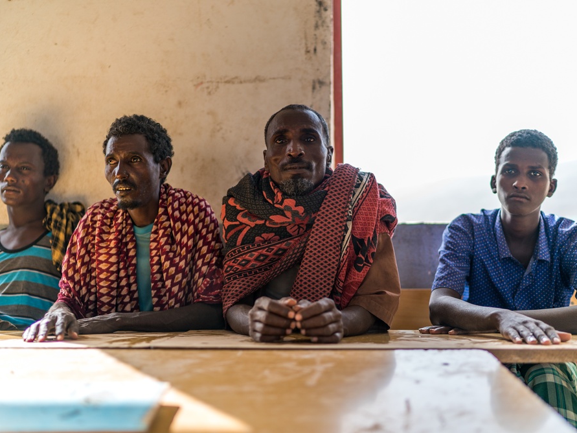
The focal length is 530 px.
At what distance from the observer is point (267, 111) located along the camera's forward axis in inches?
150

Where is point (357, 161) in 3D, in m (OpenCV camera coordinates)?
(0.52, -0.42, 4.03)

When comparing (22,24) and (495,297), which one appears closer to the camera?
(495,297)

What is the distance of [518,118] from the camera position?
397 centimetres

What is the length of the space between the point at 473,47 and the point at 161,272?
2778 mm

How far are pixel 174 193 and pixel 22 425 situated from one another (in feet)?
7.47

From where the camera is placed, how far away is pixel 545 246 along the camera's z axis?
3.06 metres

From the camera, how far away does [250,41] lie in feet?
12.6

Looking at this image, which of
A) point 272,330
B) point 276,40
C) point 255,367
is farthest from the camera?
point 276,40

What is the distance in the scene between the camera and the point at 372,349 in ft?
6.68

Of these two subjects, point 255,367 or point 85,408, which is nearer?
point 85,408

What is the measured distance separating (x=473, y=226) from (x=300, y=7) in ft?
6.38

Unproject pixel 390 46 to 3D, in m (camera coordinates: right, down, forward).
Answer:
(0.77, -1.27, 3.97)

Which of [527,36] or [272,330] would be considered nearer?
[272,330]

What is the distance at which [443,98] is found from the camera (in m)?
3.98

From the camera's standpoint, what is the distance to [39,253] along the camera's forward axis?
3736mm

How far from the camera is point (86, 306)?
3.15 meters

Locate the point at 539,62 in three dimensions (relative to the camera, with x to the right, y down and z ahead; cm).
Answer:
(187, -115, 395)

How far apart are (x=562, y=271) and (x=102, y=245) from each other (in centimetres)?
271

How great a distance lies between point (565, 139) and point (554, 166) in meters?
1.01

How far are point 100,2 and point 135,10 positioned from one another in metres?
0.29

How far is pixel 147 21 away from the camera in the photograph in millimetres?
3915

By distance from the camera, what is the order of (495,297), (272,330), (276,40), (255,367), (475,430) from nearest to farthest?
(475,430) → (255,367) → (272,330) → (495,297) → (276,40)
